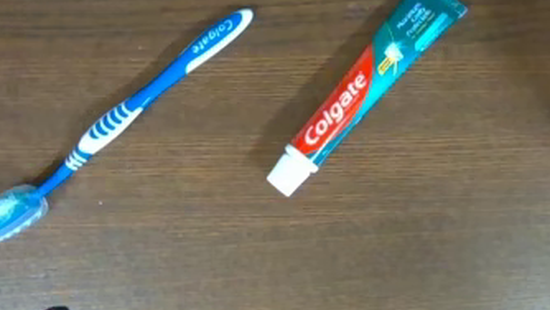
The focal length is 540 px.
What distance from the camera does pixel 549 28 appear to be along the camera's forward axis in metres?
0.29

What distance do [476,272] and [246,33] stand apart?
0.19 metres

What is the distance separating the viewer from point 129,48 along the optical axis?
0.31m

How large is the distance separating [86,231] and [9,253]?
43mm

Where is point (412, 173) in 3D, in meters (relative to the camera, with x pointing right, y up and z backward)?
(0.079, -0.011, -0.300)

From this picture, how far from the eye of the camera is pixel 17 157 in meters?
0.31

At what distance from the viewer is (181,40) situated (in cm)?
30.5

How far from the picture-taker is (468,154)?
29.8 centimetres

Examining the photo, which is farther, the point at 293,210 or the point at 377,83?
the point at 293,210

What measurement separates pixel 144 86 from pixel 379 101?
130 millimetres

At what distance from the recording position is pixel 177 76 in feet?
0.98

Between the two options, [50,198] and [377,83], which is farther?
[50,198]

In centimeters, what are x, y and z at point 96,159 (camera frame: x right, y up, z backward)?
(-9.7, -0.2, -31.0)

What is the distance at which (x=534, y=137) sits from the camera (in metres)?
0.30

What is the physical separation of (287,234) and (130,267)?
89mm

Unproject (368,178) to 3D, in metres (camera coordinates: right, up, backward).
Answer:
(0.054, -0.014, -0.302)

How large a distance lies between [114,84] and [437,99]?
18.1cm

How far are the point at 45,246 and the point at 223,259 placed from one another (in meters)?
0.10

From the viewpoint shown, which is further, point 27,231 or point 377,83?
point 27,231

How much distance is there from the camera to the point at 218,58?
0.999 feet

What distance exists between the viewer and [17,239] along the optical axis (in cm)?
31.4
